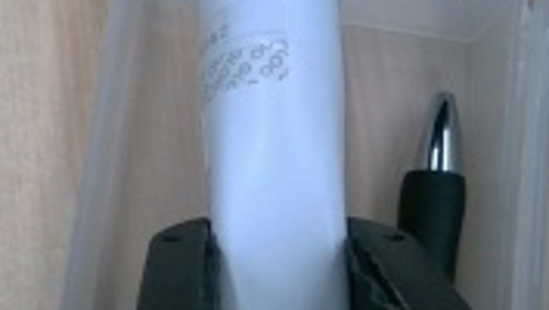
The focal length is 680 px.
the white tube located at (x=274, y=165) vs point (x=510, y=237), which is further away point (x=510, y=237)
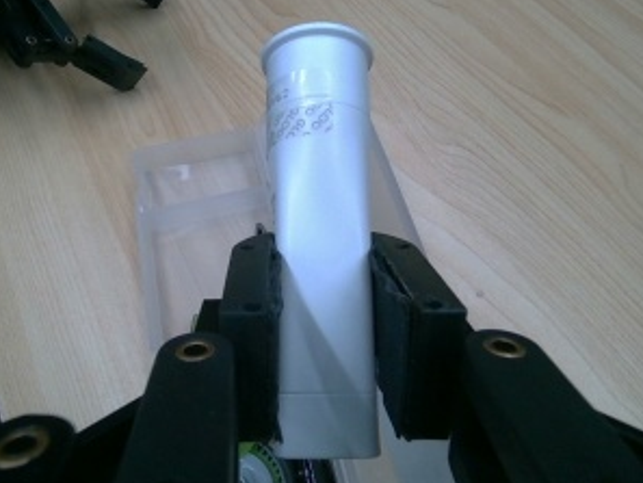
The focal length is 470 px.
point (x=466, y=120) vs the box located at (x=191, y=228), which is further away point (x=466, y=120)
